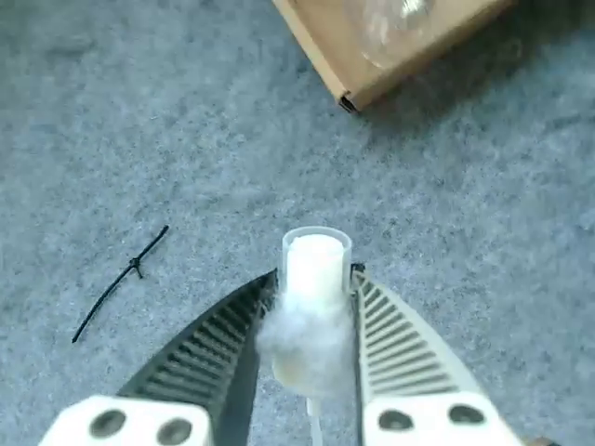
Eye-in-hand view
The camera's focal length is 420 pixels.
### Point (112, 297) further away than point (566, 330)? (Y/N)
Y

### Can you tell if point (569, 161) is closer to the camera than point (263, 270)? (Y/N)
Y

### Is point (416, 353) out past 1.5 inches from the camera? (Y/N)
Y

